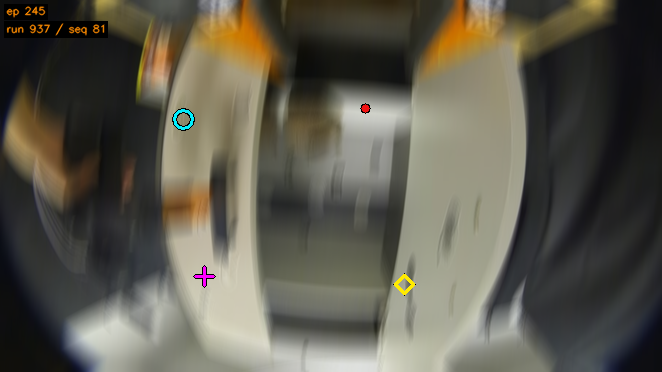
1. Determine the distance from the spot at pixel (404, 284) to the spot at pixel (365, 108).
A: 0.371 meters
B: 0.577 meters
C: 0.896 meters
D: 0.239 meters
A
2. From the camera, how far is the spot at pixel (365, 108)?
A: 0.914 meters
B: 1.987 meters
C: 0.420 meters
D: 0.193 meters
C
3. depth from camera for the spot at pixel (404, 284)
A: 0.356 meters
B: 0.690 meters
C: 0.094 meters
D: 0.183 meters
A
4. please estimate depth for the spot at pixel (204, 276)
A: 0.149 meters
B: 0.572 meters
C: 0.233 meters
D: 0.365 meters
D
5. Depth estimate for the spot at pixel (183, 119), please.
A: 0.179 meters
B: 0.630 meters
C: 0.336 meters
C
